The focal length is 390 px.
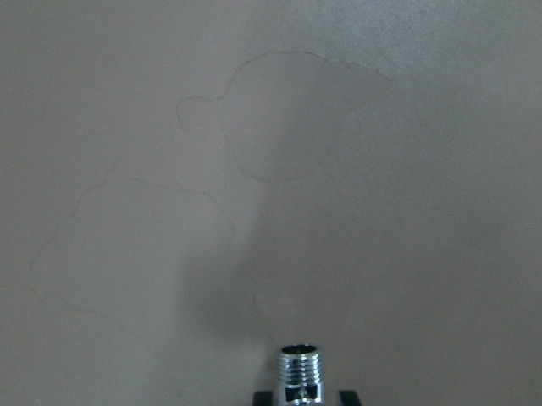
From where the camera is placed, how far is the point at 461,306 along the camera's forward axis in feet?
0.621

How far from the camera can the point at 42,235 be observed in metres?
0.198

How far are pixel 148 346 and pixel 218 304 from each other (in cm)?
4.1

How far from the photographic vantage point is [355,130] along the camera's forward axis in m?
0.195

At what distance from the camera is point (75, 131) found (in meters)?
0.200

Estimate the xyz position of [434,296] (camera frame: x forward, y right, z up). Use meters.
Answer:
(0.190, 0.079, -0.046)

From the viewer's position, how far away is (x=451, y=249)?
191mm

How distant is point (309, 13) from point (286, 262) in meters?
0.127

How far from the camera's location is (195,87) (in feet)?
0.652

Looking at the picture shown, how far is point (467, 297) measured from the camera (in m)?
0.189

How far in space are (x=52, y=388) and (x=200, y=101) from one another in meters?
0.162

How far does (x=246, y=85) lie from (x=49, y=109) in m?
0.102

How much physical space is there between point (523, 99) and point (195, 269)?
184 mm

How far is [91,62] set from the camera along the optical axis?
0.201 m

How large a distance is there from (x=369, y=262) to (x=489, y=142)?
0.276ft

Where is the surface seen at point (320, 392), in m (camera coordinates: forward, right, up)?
(0.158, 0.020, -0.078)

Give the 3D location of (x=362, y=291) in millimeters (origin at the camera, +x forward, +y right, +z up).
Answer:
(191, 45, -44)

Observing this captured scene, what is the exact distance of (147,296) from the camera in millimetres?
195
